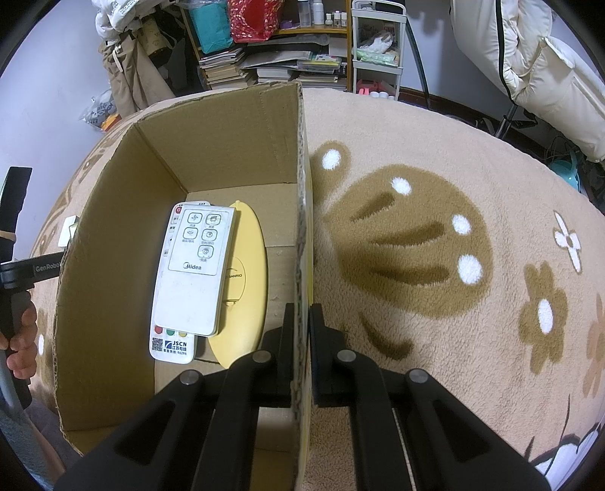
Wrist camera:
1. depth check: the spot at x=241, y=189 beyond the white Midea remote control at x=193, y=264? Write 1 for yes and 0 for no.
1
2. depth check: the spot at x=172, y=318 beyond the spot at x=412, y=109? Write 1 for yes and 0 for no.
0
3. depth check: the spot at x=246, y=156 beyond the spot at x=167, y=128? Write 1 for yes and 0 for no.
1
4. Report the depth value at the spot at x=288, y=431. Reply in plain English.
13.4 cm from the camera.
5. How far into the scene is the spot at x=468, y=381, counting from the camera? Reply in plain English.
Looks like 13.0 cm.
